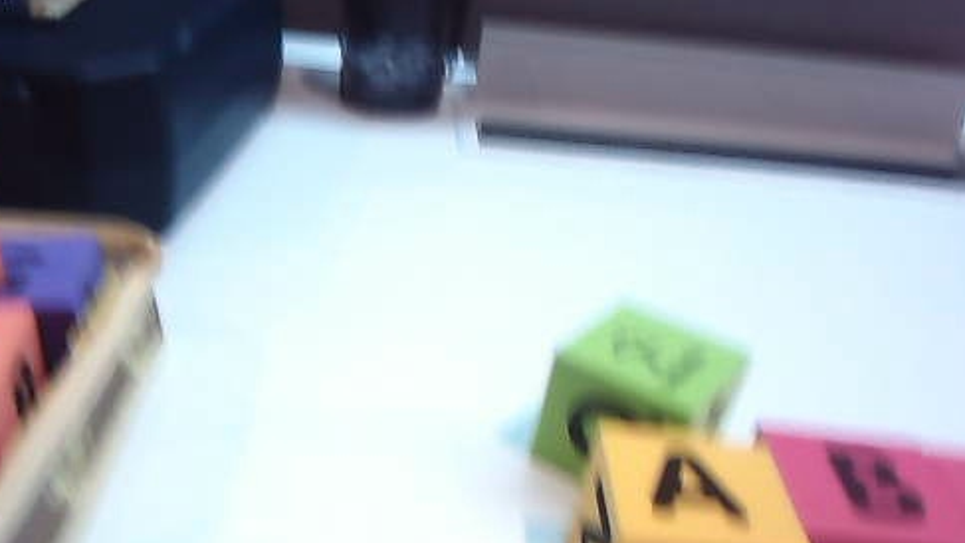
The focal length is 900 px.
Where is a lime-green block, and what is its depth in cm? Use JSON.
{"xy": [644, 367], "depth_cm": 30.2}
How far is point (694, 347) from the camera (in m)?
0.316
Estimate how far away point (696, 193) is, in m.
0.566
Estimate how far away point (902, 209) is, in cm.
57.4
